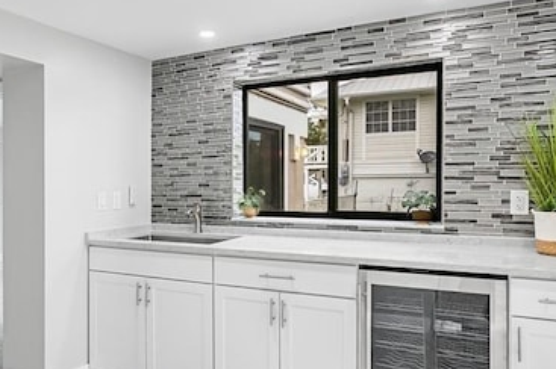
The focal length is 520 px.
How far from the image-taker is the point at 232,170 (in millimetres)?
3689

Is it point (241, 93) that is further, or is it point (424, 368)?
point (241, 93)

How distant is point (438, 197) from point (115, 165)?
213 centimetres

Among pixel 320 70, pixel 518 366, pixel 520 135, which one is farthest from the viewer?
pixel 320 70

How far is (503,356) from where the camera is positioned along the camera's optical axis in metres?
2.28

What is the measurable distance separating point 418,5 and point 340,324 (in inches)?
68.9

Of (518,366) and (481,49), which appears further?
(481,49)

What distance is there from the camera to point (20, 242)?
3.06 meters

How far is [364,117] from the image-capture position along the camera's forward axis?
3.52 metres

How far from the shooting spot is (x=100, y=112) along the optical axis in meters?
3.41

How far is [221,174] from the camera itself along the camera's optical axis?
3.69m

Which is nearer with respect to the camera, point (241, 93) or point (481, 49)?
point (481, 49)

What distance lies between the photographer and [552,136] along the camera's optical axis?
8.67 ft

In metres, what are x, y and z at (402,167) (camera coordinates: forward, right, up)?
(3.41, 0.79, 0.11)

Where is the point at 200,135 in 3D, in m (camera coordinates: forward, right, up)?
(3.75, -0.57, 0.36)

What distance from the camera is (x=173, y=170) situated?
3842mm

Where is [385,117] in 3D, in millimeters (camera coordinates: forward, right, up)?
(3459, 695, 442)

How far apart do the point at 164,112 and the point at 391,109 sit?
166 cm

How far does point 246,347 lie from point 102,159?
1587mm

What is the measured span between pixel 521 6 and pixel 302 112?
4.88ft

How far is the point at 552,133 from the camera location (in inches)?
106

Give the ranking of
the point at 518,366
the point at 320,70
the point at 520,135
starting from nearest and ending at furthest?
the point at 518,366, the point at 520,135, the point at 320,70

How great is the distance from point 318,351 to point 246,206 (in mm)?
1305
